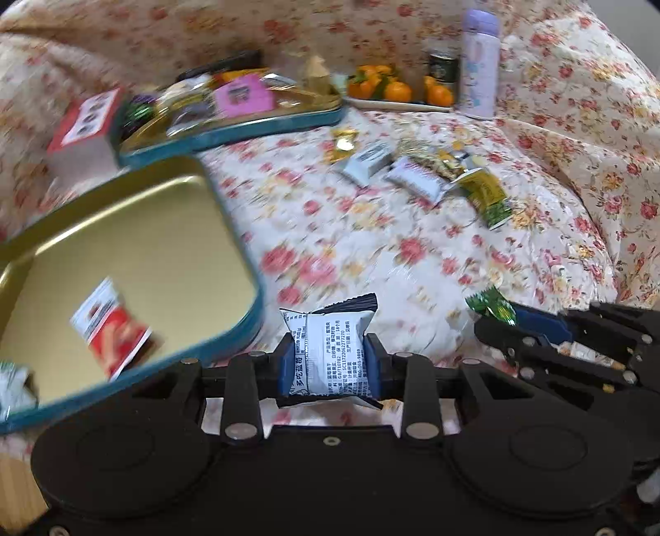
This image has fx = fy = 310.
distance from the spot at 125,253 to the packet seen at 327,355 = 219 millimeters.
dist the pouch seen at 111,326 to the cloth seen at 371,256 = 212 millimeters.
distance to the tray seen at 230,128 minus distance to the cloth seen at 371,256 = 69 millimeters.
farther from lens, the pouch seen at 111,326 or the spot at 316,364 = The pouch seen at 111,326.
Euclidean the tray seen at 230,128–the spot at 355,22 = 286 millimeters.
